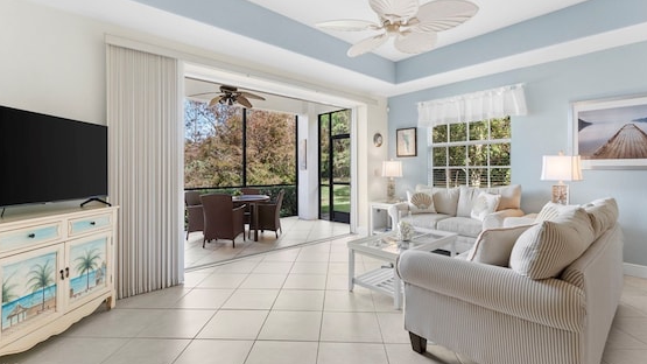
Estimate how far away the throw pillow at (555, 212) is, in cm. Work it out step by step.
Endpoints: (536, 222), (576, 204)
Physical size ≈ 35.2 cm
Size in the image = √((576 - 536)² + (222 - 204)²) = 44 px
Focal length ≈ 310 px
Distance from the camera = focal length × physical size / size in the image = 310 × 35.2 / 44 = 248.0 cm
